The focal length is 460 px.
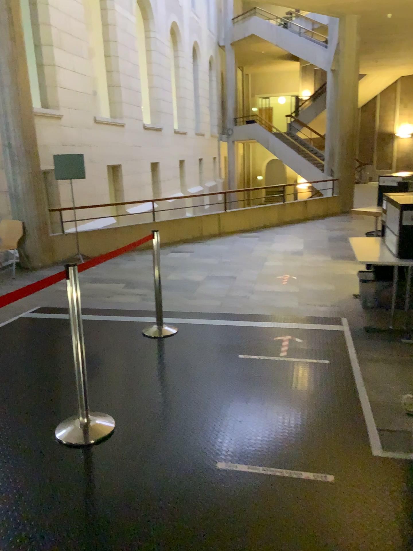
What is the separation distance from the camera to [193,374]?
11.4 feet

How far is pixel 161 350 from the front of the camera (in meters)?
4.01

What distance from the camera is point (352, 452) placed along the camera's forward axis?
8.11 ft

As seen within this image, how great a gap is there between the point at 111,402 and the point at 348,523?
5.49 feet

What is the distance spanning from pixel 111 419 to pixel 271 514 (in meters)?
1.19

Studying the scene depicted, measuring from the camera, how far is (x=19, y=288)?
2.20 m

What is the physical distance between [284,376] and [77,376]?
5.00 ft

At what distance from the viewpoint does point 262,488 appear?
218 centimetres

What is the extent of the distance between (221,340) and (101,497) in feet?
7.30

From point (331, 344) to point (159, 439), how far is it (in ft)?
6.53

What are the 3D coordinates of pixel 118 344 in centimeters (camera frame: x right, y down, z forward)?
(-80, 69, 421)

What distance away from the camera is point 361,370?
11.8 feet

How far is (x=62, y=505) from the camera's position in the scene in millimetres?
2096

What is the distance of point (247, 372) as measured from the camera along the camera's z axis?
3502 millimetres

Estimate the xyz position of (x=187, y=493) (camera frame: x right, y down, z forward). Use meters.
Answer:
(-0.09, 1.06, 2.17)

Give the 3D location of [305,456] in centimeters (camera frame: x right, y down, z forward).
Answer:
(53, 99, 242)

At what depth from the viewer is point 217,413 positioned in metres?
2.89

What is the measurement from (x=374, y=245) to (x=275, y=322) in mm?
1320
